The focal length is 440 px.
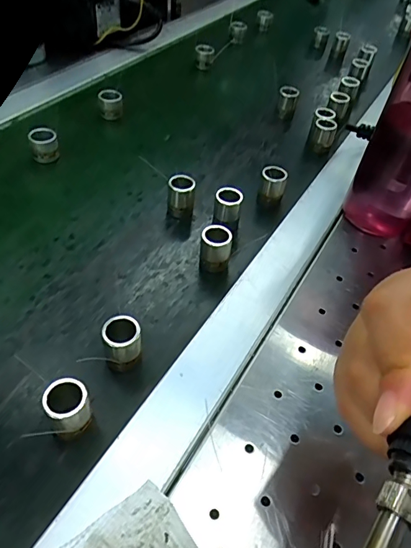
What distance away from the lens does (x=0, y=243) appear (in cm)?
35.0

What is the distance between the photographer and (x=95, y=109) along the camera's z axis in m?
0.488

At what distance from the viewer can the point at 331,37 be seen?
0.898 m

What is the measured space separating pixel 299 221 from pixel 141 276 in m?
0.159

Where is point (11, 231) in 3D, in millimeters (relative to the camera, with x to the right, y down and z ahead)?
(-160, -35, 362)

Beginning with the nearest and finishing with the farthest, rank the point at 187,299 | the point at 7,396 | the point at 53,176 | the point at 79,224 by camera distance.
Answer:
the point at 7,396, the point at 187,299, the point at 79,224, the point at 53,176

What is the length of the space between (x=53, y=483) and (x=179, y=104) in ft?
1.916

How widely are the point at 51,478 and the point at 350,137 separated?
44.1 cm

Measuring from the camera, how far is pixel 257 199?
42.1 cm

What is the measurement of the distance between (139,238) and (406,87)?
31.4cm

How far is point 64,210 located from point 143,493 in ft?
0.823

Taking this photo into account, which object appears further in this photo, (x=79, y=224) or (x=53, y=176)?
(x=53, y=176)

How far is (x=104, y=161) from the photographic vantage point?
0.453 m

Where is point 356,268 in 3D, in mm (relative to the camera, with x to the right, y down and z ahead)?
(126, -5, 366)

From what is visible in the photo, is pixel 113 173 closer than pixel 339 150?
Yes

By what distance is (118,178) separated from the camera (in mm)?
420

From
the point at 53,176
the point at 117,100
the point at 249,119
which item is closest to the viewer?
the point at 53,176

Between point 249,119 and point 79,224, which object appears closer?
point 79,224

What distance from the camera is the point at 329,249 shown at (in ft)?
1.236

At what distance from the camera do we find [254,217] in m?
0.409

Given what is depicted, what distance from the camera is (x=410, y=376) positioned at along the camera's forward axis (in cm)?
14.5

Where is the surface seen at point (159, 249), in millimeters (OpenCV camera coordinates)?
(-38, -20, 364)

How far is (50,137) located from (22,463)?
0.983ft
